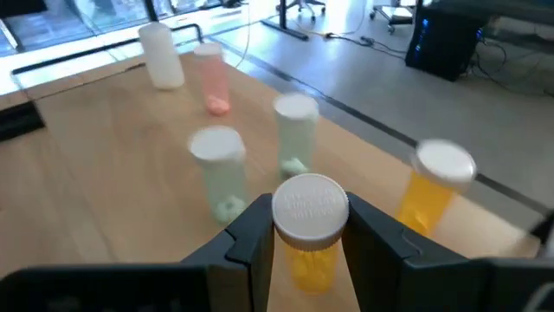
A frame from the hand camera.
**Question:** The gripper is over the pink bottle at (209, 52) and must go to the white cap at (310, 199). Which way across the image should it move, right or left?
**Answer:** Right.

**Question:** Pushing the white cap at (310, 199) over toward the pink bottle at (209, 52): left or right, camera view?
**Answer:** Left.

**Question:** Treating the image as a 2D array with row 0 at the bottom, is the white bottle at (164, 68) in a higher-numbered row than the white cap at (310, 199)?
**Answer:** Yes.

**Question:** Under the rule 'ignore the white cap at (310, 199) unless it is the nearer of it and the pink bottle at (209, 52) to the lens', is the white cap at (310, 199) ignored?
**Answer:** No.

